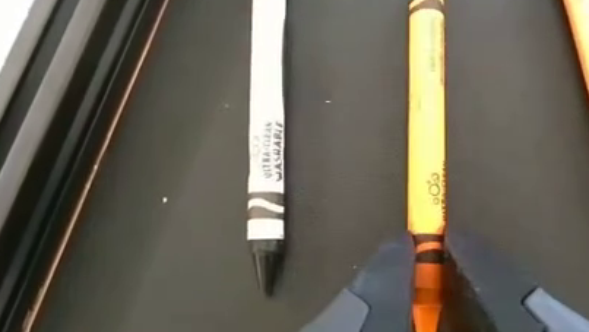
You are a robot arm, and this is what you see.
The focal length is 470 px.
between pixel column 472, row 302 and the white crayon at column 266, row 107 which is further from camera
The white crayon at column 266, row 107

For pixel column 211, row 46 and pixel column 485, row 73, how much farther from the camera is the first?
Around 0.8 inches

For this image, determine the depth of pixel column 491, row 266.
Around 3.1 inches

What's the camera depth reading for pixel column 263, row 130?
Around 4.5 inches

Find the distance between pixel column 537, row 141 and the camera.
Around 4.1 inches

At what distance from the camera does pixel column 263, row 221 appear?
Around 4.4 inches

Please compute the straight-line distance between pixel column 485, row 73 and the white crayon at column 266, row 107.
Around 2.1 inches

